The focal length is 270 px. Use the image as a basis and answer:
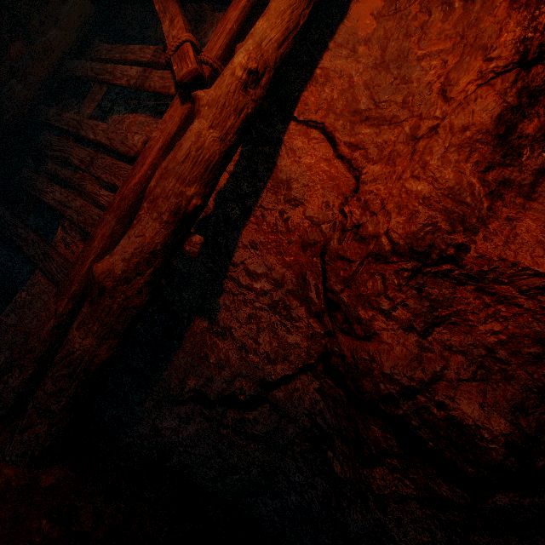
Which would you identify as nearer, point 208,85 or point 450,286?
point 450,286

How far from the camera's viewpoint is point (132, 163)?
2.84m

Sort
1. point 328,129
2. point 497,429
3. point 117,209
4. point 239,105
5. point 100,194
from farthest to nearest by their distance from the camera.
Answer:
point 100,194, point 328,129, point 117,209, point 239,105, point 497,429

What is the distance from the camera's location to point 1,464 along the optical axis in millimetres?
1654

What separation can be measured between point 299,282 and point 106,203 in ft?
6.18

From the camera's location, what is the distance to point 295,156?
2.37 meters

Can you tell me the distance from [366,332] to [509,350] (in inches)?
28.6

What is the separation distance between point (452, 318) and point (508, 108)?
3.96 feet

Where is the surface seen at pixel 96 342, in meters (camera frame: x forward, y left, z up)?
(1.75, 1.13, -0.45)

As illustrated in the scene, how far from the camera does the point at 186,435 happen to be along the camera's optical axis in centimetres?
226

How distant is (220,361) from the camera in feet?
7.76

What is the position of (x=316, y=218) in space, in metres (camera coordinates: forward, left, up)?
(2.22, -0.36, 0.44)

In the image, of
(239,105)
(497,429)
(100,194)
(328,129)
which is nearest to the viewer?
(497,429)

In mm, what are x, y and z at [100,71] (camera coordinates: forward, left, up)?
(3170, 2006, 2333)

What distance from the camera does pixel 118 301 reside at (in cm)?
176

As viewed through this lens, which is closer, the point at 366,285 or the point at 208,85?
the point at 366,285

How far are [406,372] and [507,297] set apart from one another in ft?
2.24

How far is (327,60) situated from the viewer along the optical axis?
2377 millimetres

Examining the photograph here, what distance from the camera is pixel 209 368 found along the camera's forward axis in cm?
237

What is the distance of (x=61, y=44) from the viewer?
353 centimetres

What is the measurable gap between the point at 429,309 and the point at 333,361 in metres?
0.79

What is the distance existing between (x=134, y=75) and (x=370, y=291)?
322cm
